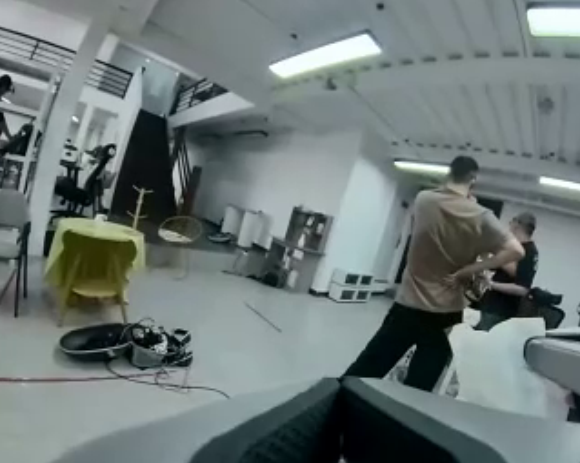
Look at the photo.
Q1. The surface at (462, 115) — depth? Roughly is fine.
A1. 2.7 m.

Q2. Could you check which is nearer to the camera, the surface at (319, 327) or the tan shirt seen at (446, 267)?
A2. The tan shirt seen at (446, 267).

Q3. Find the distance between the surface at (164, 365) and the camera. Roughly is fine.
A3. 1.6 m.

